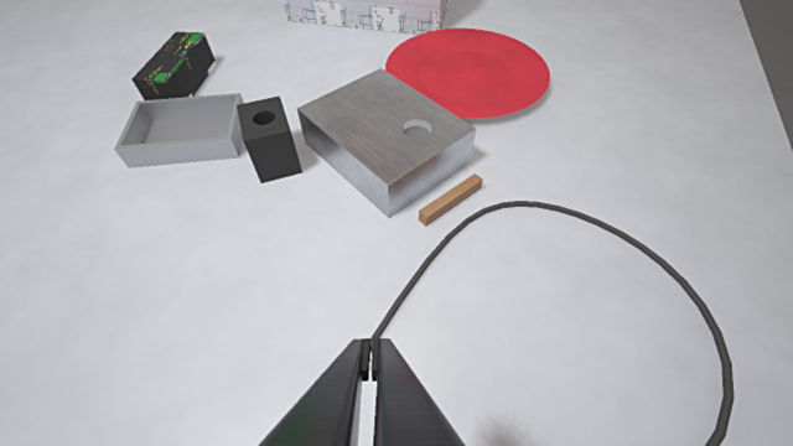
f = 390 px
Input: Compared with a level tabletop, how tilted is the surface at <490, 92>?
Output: About 1 degree
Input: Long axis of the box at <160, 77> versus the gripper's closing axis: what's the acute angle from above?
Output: About 83 degrees
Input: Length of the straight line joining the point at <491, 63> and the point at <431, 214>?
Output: About 309 millimetres
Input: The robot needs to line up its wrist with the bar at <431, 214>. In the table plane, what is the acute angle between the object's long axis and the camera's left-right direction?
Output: About 40 degrees
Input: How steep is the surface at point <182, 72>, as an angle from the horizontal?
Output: About 90 degrees
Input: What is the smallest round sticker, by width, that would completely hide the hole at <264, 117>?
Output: About 24 millimetres
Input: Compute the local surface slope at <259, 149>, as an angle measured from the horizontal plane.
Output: About 90 degrees
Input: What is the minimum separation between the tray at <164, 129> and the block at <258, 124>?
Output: About 14 millimetres
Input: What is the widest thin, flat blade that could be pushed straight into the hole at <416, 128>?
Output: About 31 millimetres
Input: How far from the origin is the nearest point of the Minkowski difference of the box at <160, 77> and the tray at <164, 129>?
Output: About 9 millimetres
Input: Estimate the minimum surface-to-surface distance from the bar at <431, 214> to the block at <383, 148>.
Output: About 21 millimetres
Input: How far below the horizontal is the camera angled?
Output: About 52 degrees
